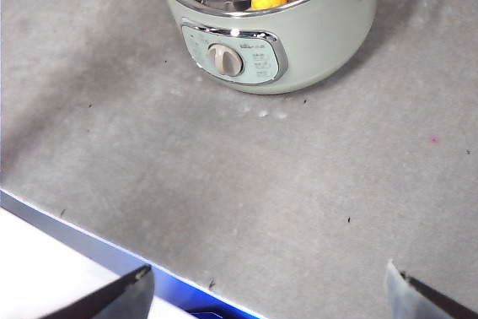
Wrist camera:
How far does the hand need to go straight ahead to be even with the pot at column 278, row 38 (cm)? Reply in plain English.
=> Around 30.5 centimeters to go.
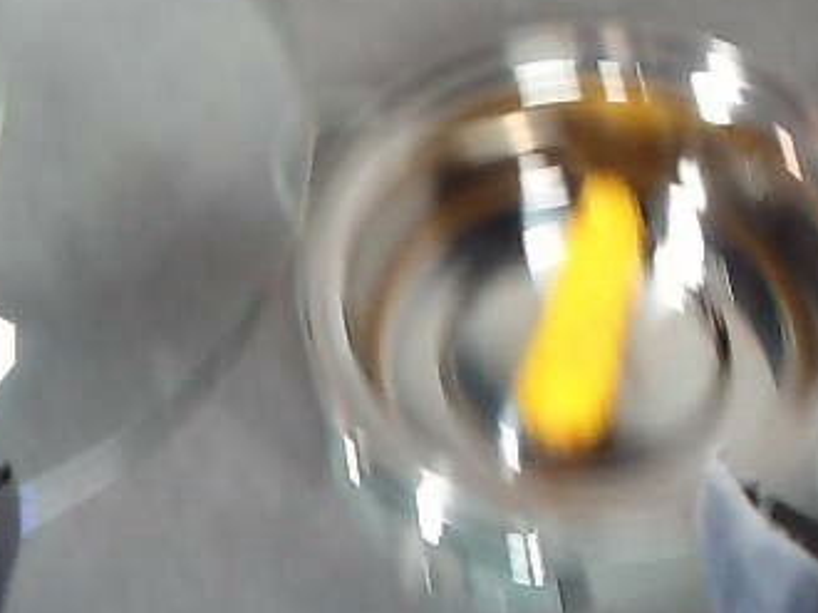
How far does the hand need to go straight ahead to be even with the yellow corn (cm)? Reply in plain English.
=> Around 34.8 centimeters to go.
